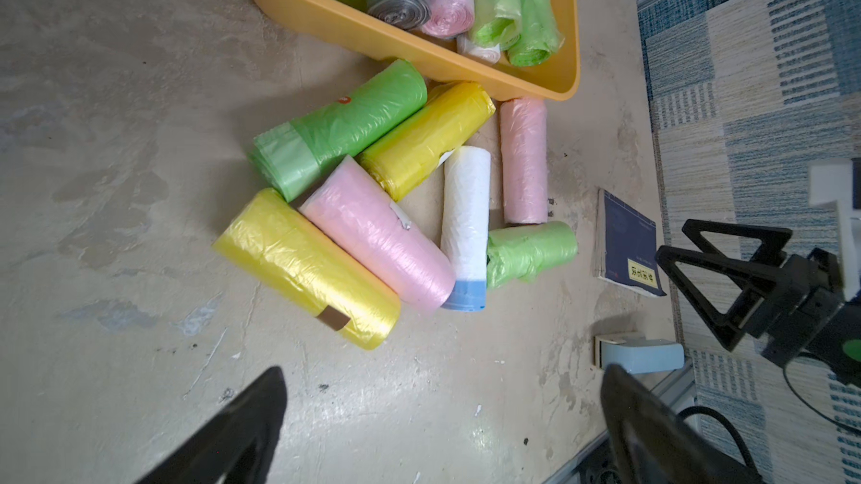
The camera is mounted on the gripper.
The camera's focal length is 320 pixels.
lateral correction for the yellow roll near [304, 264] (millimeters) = left 90
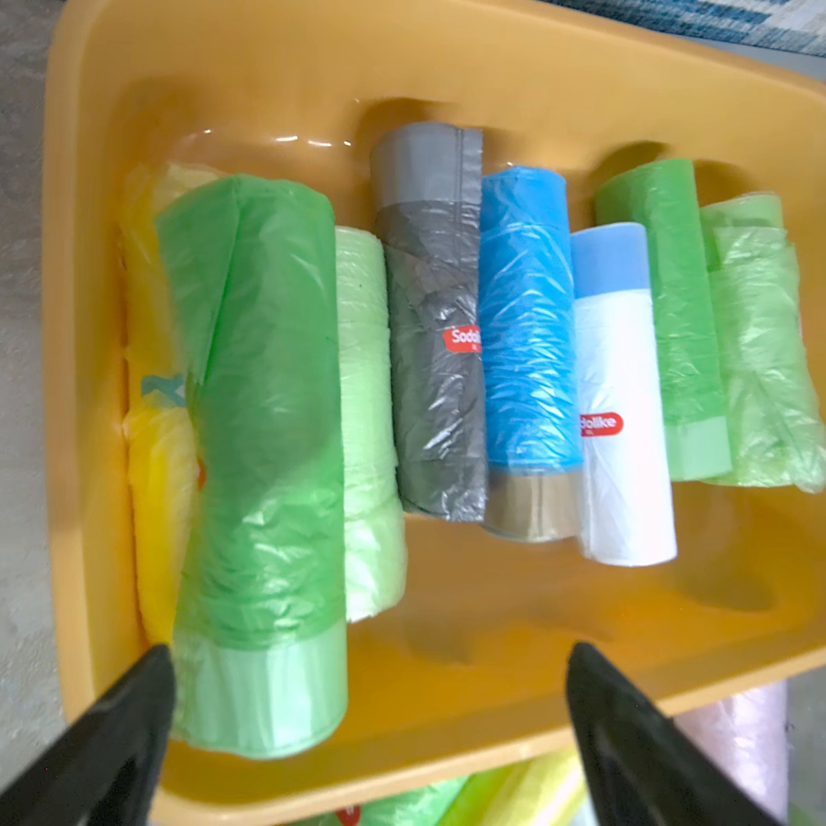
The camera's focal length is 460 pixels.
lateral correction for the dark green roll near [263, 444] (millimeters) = left 30
